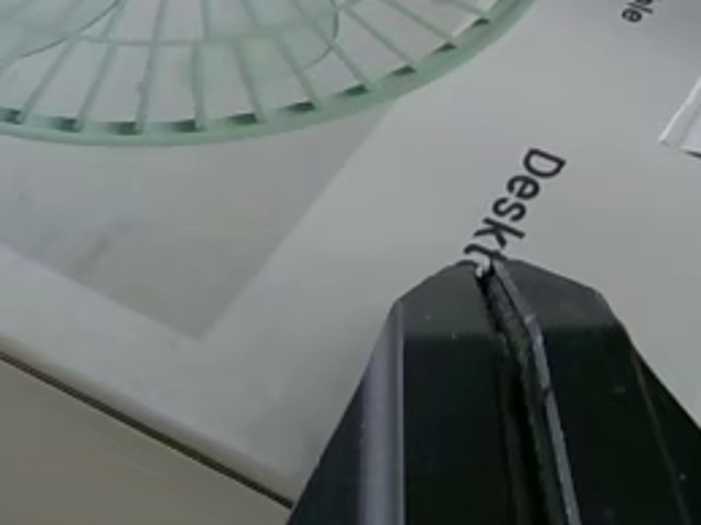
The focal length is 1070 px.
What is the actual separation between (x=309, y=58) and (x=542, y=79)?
2.8 cm

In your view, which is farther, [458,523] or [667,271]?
[667,271]

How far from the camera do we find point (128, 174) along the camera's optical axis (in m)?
0.118

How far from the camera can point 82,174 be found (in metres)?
0.118

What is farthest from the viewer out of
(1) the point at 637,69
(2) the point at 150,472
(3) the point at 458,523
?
(1) the point at 637,69

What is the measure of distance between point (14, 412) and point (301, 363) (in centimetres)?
3.4

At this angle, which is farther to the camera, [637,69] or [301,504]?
[637,69]

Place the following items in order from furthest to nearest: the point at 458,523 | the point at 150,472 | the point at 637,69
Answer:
the point at 637,69
the point at 150,472
the point at 458,523

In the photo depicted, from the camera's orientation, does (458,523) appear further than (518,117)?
No

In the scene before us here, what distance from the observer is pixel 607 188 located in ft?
0.379

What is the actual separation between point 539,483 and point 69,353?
0.178ft

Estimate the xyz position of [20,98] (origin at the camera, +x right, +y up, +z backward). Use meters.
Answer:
(-0.038, 0.019, -0.126)

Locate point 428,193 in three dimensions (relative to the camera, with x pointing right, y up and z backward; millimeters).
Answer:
(9, 8, -115)

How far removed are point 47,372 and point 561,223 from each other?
54 millimetres

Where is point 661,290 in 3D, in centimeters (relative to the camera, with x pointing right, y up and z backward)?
(3.2, -0.3, -10.6)

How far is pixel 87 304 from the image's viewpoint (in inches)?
4.18

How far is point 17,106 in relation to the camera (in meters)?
0.125

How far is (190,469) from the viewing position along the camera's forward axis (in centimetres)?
10.1

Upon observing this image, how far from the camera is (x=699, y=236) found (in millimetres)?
111

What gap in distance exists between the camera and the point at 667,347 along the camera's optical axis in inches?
4.03

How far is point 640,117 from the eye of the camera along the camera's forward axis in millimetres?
123
